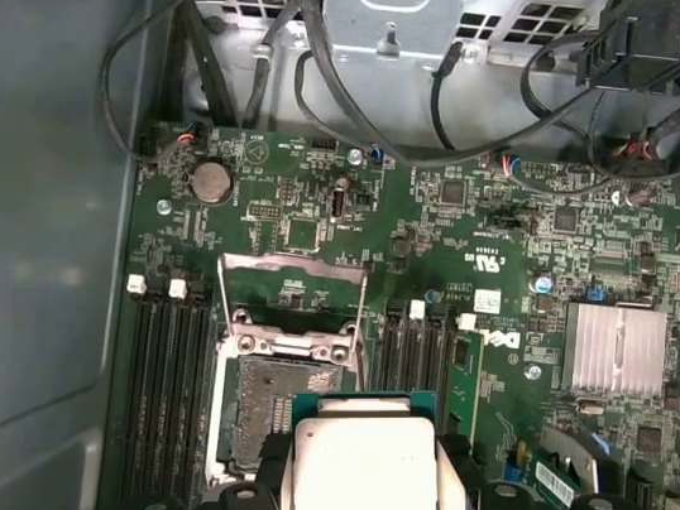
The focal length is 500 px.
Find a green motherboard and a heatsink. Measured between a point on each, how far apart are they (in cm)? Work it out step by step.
Green motherboard: pixel (492, 274), depth ≈ 25.4 cm
Heatsink: pixel (614, 350), depth ≈ 24.0 cm
Difference across the image ≈ 6.6 cm
Depth difference = 25.4 − 24.0 = 1.4 cm
Total distance = √(difference across the image² + depth difference²) = √(6.6² + 1.4²) = 6.7 cm
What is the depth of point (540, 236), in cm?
25.4
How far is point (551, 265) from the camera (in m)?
0.254
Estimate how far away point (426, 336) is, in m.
0.247
